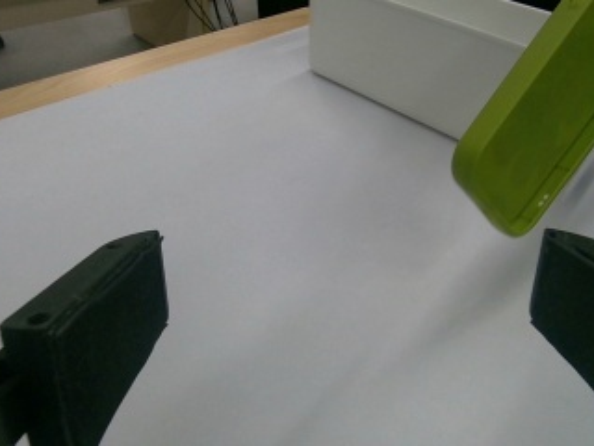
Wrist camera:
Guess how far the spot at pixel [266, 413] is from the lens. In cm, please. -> 18.7 cm
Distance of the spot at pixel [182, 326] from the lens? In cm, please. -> 21.6 cm
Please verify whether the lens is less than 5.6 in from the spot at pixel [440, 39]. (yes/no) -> no
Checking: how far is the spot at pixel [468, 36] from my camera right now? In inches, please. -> 11.6 in
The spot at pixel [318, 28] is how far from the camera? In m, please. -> 0.390 m
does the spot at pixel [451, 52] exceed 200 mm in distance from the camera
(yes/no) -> yes
